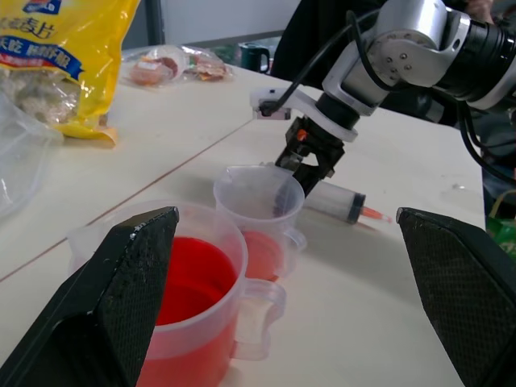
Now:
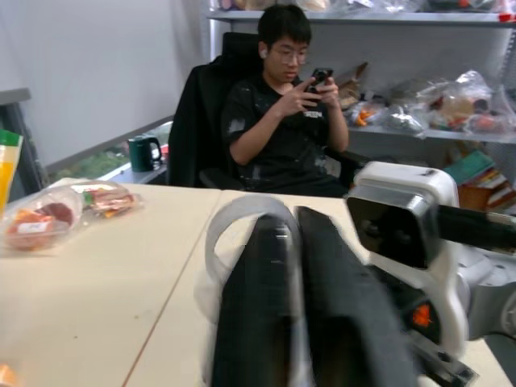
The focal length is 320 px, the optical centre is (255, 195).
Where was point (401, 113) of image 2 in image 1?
out of view
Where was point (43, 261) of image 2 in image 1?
[150, 94]
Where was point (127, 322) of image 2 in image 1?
[195, 138]
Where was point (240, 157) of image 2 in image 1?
hidden
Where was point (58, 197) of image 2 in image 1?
[169, 50]
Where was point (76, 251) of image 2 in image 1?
[174, 93]
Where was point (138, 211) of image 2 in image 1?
[228, 82]
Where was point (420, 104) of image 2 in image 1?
out of view
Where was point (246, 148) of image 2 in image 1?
hidden
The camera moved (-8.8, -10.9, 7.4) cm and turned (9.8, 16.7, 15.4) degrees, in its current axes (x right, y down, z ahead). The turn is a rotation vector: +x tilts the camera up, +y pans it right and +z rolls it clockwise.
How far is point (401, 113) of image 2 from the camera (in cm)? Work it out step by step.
In image 1: out of view, so can't triangulate
Depth: about 143.3 cm
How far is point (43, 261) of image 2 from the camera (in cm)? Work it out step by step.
In image 1: (150, 94)
Lens distortion: small
With the camera's turn undone = (150, 94) rotated by (-9.8, -16.7, -15.4) degrees = (19, 188)
Disparity in y = 188 - 261 = -73 px
Pixels from centre = 188 - 195 = -7 px
Depth = (focal length * move down - pixels from centre * move ahead) / disparity = (320 * (-10.9) - (-7) * 7.4) / (-73) = (-3488 - (-51.8)) / (-73) = -3436.2 / (-73) = 47.1 cm
